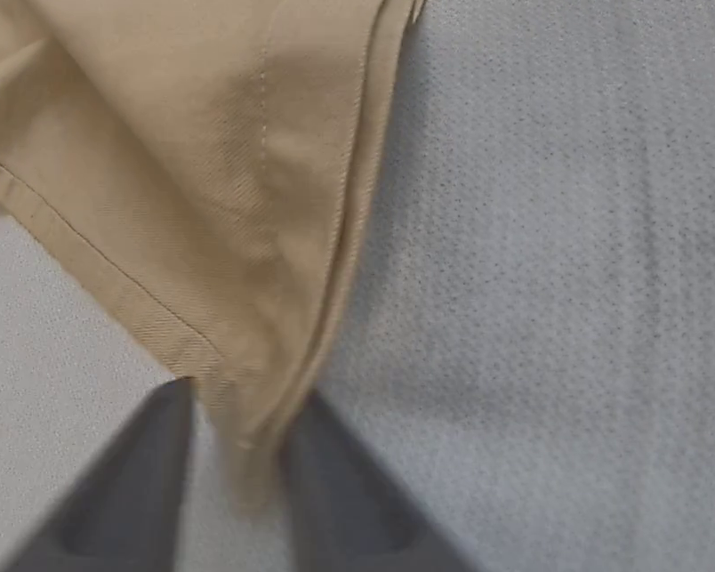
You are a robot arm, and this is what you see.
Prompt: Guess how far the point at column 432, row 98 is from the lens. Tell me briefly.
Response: Around 9.8 centimetres.

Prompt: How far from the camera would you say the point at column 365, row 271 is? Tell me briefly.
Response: It's roughly 9.3 centimetres from the lens.

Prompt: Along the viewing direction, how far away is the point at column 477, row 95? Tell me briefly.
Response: Approximately 9.5 centimetres.

